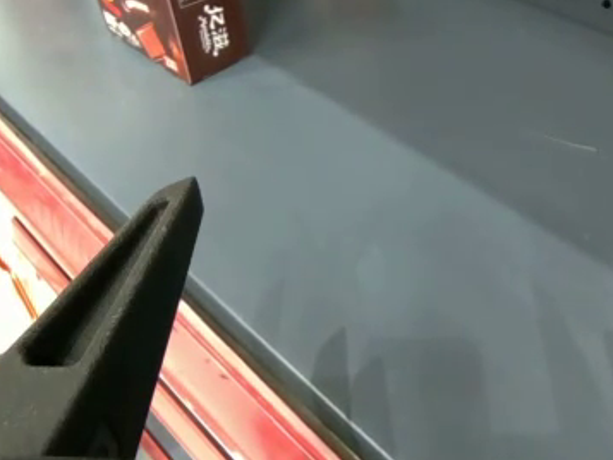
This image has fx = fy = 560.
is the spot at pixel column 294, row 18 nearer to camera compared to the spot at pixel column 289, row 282 no
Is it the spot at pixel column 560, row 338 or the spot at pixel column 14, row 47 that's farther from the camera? the spot at pixel column 14, row 47
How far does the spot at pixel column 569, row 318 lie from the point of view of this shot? ~22.3 centimeters
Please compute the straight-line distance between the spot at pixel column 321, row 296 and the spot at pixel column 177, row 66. ~18.5 centimeters
